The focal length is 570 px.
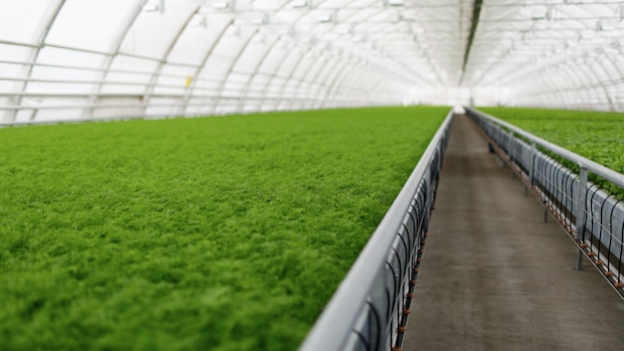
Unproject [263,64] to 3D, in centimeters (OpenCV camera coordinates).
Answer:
(-312, -718, 3712)

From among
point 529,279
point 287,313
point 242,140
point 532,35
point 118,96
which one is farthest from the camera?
point 532,35

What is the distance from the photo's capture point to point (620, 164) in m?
6.18

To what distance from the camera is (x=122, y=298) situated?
94.4 inches

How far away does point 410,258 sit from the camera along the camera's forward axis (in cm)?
372

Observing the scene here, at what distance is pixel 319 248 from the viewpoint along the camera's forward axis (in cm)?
311

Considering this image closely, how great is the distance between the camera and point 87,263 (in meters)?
2.91

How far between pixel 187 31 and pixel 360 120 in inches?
448

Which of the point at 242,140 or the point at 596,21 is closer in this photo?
the point at 242,140

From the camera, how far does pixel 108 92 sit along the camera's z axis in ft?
80.2

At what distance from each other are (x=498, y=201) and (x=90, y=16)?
15968 mm

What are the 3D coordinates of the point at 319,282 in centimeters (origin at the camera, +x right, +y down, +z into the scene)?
(3, 48, 258)

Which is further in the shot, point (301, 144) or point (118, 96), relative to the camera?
point (118, 96)

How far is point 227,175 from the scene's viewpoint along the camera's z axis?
236 inches

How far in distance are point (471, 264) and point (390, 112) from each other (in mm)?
22851

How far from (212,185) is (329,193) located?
1.18m

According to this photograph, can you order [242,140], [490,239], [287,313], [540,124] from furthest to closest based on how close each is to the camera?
1. [540,124]
2. [242,140]
3. [490,239]
4. [287,313]

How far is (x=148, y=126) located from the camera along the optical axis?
50.8 feet

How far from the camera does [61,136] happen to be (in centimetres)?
1147

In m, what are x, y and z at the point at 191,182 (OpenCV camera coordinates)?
(-1.14, 0.07, 5.45)

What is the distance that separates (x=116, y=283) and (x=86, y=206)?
202 cm

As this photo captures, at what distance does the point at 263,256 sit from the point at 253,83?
118 ft

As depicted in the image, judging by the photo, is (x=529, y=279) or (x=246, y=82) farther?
(x=246, y=82)
